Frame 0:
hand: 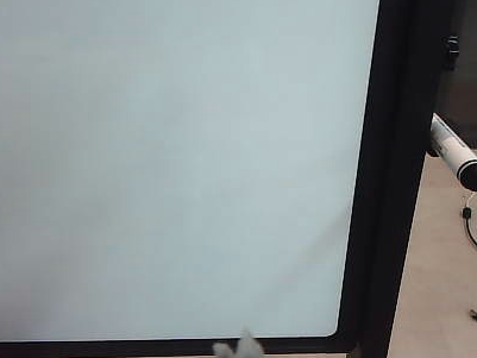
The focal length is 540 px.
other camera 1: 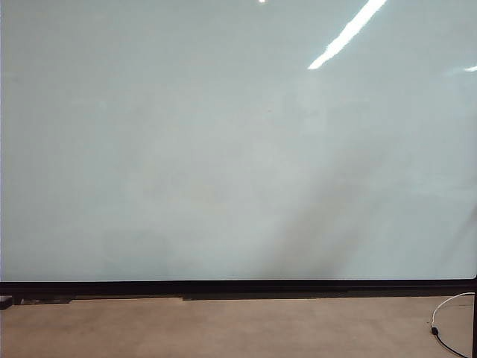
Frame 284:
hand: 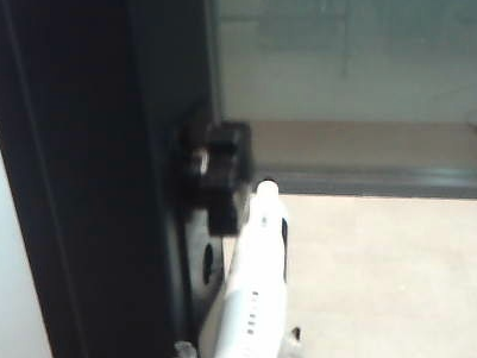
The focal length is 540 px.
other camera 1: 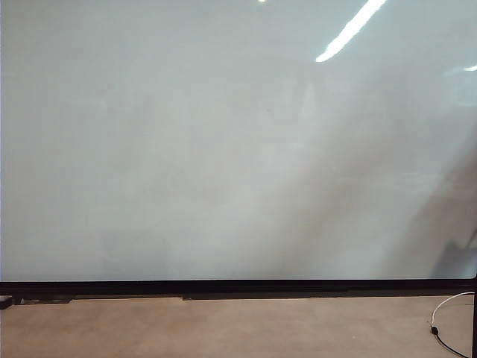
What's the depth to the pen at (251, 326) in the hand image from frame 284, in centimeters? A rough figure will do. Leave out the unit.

11

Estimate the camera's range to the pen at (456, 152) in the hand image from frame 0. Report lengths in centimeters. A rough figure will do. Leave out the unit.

28

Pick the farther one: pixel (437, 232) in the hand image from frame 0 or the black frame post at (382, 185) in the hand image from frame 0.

pixel (437, 232) in the hand image from frame 0

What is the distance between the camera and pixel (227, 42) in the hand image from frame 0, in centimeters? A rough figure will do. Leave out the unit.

29

